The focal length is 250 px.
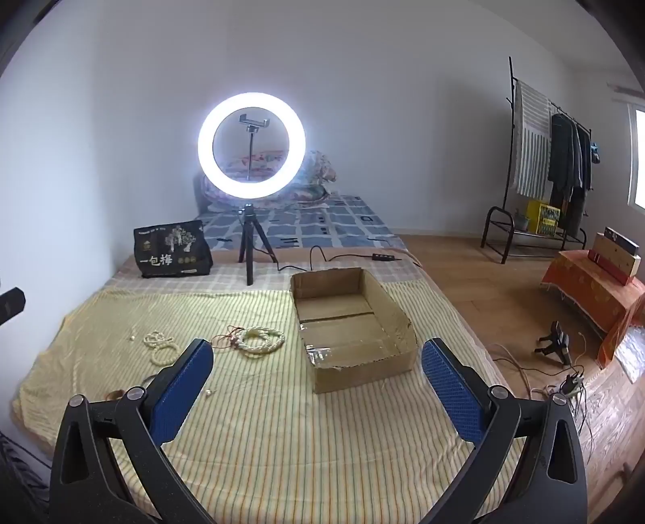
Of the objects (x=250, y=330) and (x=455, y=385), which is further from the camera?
(x=250, y=330)

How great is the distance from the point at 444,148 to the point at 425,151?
177mm

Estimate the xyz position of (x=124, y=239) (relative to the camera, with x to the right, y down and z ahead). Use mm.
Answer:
(-671, -100, 673)

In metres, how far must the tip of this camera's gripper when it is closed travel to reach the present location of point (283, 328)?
0.346

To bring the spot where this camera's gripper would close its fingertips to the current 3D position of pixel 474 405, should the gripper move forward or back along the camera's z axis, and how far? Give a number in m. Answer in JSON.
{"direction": "back", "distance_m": 0.069}

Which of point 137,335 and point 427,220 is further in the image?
point 427,220

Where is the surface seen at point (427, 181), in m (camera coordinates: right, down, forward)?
(0.877, -0.689, 1.757)

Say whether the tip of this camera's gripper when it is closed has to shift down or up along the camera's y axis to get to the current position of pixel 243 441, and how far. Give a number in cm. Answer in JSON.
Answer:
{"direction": "down", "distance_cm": 18.8}

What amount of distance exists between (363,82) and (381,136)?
0.444 metres

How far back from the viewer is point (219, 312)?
0.496 metres

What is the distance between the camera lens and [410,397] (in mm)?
313

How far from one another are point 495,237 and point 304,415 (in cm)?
234.6

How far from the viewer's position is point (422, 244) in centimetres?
178.2

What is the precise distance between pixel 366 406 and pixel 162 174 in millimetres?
1122

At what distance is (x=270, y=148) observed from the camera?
1.582 meters

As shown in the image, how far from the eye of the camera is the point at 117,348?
36.1 centimetres

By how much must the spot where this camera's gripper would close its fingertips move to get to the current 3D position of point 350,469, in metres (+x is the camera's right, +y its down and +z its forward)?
(0.039, 0.204, 0.095)

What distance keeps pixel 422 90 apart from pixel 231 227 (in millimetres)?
1699

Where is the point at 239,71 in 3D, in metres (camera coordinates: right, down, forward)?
(-0.570, -1.434, 1.330)

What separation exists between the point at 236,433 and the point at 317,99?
1.865 metres

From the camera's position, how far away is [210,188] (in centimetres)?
123.0

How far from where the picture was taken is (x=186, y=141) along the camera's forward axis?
105.4 centimetres

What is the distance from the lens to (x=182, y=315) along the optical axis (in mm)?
479

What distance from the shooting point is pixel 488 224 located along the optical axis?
1683 mm

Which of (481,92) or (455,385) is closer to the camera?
(455,385)

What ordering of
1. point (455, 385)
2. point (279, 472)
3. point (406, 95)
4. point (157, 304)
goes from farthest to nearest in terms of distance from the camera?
point (406, 95)
point (157, 304)
point (279, 472)
point (455, 385)

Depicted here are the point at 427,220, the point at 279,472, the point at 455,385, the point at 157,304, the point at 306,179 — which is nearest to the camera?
the point at 455,385
